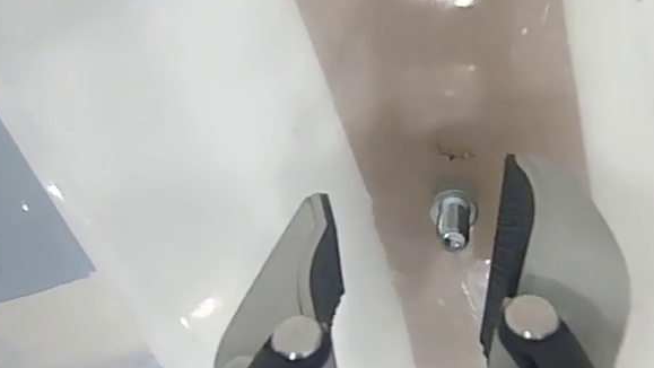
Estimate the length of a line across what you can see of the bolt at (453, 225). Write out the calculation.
Physical size ≈ 1.7 cm
Opposite edges: (453, 189), (453, 251)
Size in the image = 251 - 189 = 62 px
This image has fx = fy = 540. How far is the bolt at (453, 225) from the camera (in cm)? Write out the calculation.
Depth = focal length × physical size / size in the image = 540 × 1.7 / 62 = 14.8 cm
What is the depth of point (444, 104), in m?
0.135
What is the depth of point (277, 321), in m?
0.092
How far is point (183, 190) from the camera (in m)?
0.154
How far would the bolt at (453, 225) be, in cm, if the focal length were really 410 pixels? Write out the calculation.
Depth = focal length × physical size / size in the image = 410 × 1.7 / 62 = 11.2 cm
